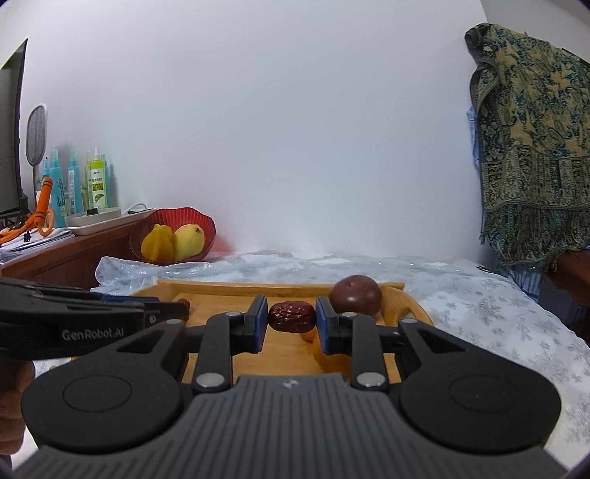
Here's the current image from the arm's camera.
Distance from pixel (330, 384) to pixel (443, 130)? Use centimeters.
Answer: They're about 71.3 cm apart.
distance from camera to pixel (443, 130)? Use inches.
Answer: It's 22.9 in away.
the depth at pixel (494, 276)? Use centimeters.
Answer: 42.1 cm or so.
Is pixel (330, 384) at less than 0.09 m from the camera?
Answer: yes
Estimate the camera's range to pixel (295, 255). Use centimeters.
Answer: 69.8 cm from the camera.
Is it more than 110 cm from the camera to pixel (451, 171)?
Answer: no
